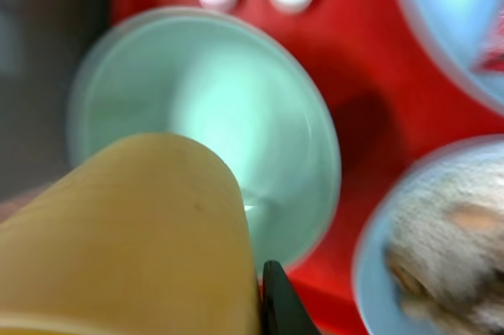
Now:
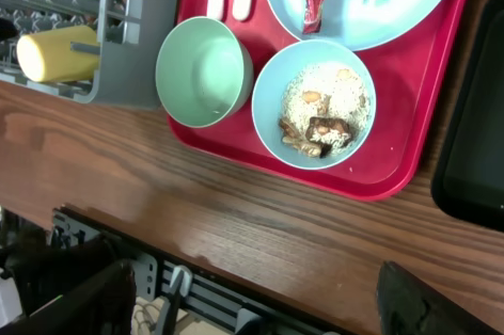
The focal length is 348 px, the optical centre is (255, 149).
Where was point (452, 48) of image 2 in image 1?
out of view
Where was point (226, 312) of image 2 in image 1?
out of view
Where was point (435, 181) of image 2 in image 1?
out of view
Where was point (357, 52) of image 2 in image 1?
out of view
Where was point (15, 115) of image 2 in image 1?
out of view
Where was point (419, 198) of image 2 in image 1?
out of view
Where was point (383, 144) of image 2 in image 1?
out of view
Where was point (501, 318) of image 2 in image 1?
out of view
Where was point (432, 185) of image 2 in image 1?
out of view
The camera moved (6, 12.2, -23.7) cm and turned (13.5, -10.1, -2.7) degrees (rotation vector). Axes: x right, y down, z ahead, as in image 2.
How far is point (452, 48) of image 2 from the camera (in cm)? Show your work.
Same point in image 1: out of view, so can't triangulate
Estimated depth ~ 30.4 cm
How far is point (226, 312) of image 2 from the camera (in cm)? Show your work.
Same point in image 1: out of view, so can't triangulate
Estimated depth ~ 42.9 cm
